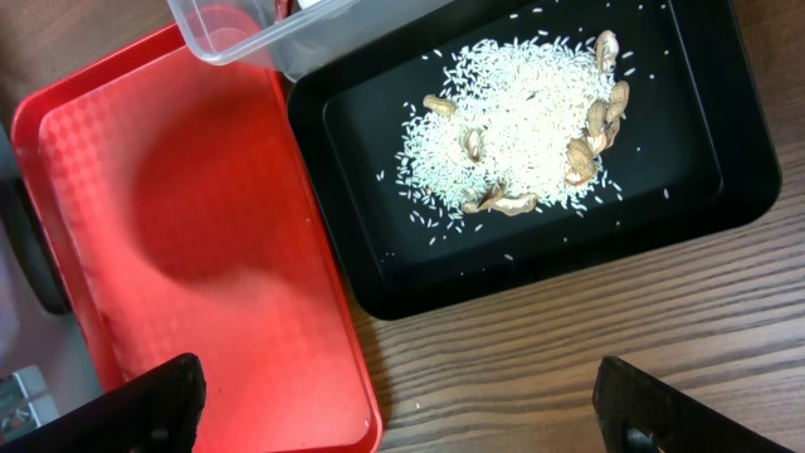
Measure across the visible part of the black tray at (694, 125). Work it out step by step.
Real size ≈ 27.2 cm
Edge pixels: (315, 190), (748, 71)
Size in pixels = √((748 − 315)² + (190 − 71)²) = 449 px
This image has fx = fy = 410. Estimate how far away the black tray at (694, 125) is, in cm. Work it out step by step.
Depth = focal length × real size / size in pixels = 410 × 27.2 / 449 = 24.8 cm
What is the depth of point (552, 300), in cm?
30.6
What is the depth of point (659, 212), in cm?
27.4
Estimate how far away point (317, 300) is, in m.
0.354
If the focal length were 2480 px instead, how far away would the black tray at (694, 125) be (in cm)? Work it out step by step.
Depth = focal length × real size / size in pixels = 2480 × 27.2 / 449 = 150.2 cm
